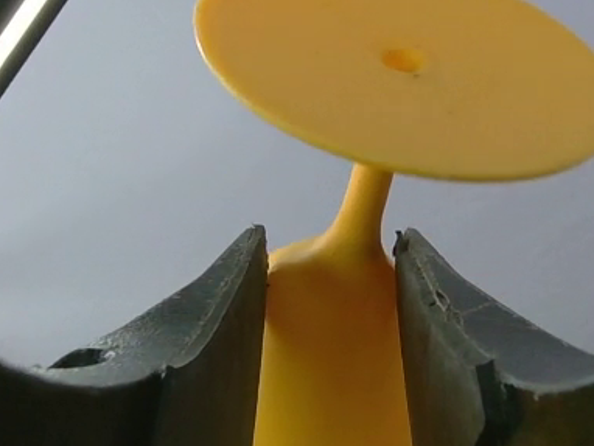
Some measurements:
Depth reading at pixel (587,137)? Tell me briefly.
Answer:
12.2cm, roughly.
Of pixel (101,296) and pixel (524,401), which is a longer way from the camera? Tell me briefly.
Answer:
The farther one is pixel (101,296).
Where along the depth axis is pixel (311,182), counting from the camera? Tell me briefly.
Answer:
Around 70.4cm.
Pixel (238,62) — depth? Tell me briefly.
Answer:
12.4cm from the camera.
